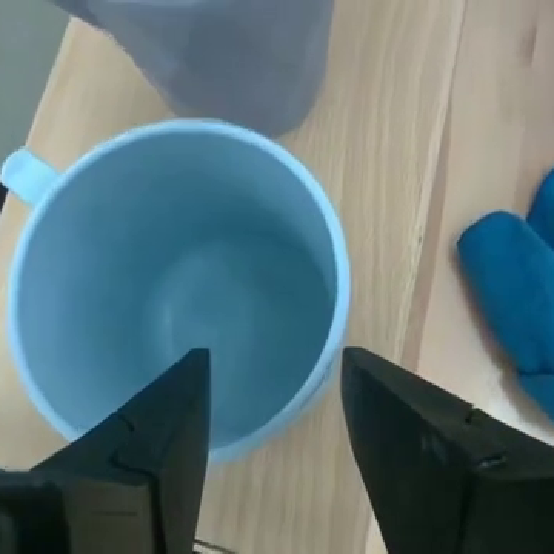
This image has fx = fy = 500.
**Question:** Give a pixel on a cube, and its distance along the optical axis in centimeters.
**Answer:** I don't see any cube in this image.

